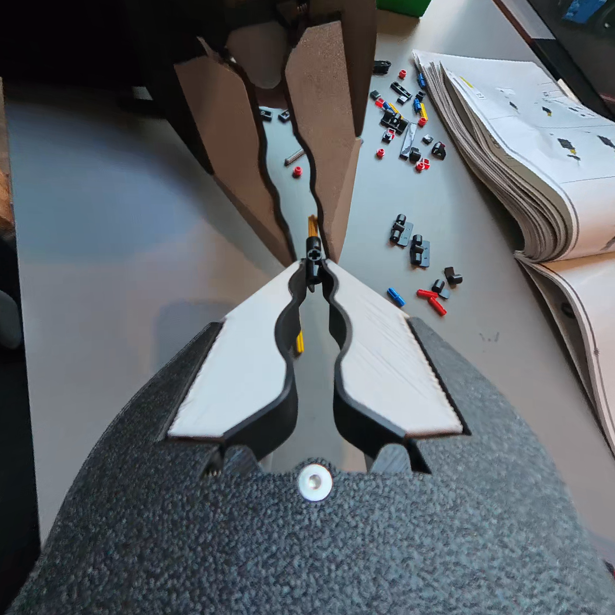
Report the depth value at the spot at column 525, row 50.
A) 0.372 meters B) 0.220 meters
A)
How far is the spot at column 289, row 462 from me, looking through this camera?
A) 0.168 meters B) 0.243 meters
A)
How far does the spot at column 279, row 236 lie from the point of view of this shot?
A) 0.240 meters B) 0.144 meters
B)
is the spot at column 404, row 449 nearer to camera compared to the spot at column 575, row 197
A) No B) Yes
B)
